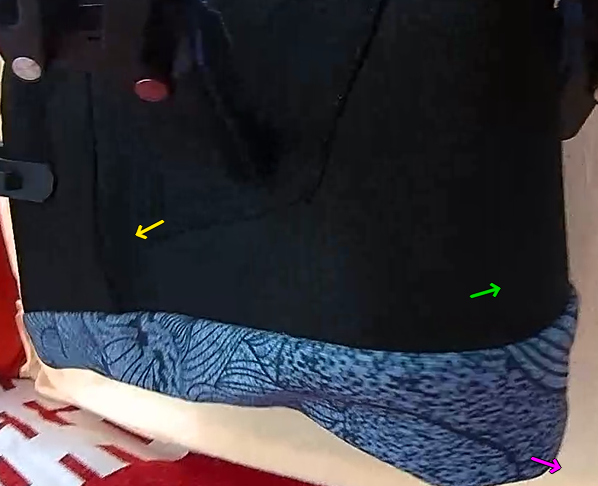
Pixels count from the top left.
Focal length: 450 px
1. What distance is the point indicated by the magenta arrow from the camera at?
approx. 15.5 cm
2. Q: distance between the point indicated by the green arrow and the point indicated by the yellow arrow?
approx. 13.4 cm
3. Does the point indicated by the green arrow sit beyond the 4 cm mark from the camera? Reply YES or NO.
YES
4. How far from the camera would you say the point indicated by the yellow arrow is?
approx. 16.9 cm
